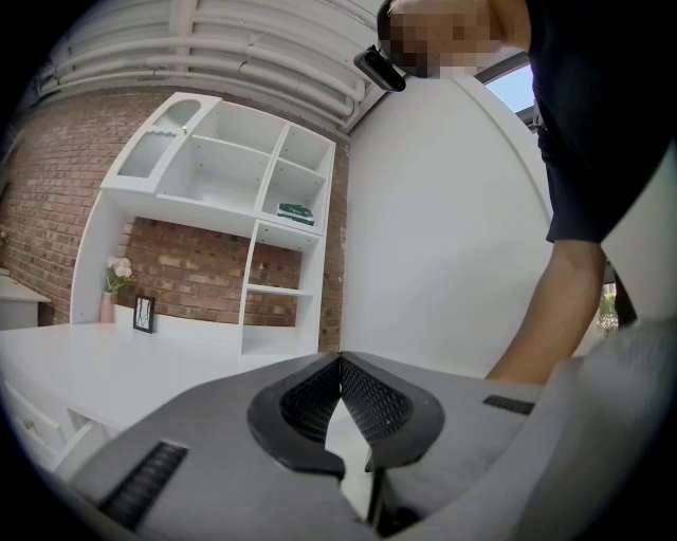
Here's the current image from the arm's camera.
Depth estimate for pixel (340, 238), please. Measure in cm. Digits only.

116.6

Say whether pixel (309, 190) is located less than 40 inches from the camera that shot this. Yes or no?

yes

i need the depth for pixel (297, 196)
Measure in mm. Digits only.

911

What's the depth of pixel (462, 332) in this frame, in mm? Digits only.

458

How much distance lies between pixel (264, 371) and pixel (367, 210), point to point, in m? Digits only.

1.070

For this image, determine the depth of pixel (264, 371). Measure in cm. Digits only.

7.0

